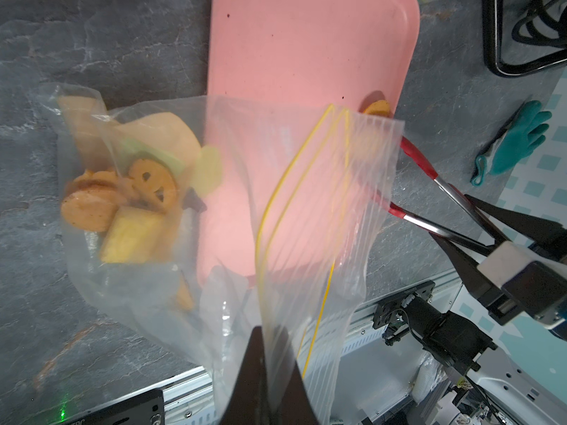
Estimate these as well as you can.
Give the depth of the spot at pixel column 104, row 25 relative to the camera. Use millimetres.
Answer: Maybe 139 millimetres.
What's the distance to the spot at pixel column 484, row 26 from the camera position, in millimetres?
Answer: 330 millimetres from the camera.
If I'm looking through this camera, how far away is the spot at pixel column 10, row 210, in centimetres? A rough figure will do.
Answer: Estimated at 15 centimetres.
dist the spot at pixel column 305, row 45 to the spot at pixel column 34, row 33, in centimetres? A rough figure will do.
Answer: Straight line: 19 centimetres.
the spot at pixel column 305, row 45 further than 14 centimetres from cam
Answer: Yes
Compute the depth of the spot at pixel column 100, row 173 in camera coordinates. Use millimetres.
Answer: The depth is 156 millimetres.
